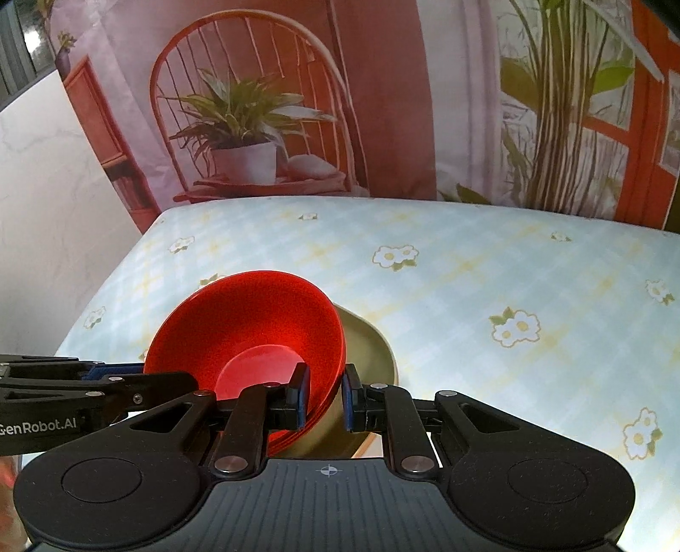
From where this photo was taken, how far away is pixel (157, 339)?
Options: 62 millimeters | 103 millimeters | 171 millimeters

171 millimeters

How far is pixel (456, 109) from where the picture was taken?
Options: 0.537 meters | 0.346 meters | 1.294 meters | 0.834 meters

0.346 meters

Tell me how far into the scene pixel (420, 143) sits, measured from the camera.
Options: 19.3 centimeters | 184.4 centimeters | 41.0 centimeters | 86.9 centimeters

41.0 centimeters

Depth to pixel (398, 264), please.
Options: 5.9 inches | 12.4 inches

12.4 inches

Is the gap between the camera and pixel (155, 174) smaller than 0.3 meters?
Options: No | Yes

No

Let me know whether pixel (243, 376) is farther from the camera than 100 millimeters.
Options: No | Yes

Yes

